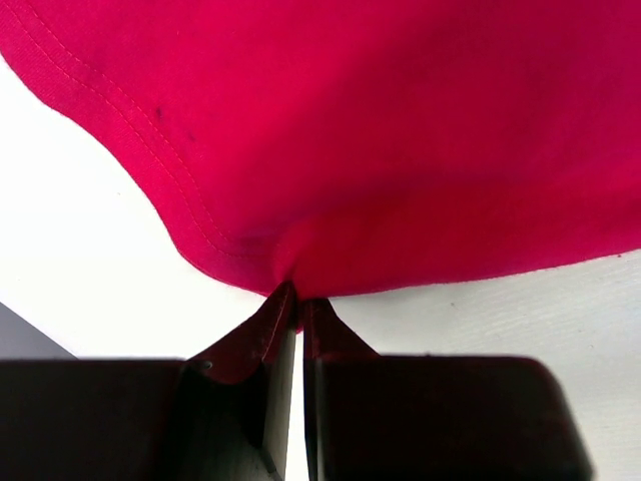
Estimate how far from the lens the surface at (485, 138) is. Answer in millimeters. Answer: 101 millimetres
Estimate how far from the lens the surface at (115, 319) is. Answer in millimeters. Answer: 203 millimetres
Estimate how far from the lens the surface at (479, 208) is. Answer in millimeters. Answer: 113 millimetres
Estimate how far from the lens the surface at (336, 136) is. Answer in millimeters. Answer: 112 millimetres
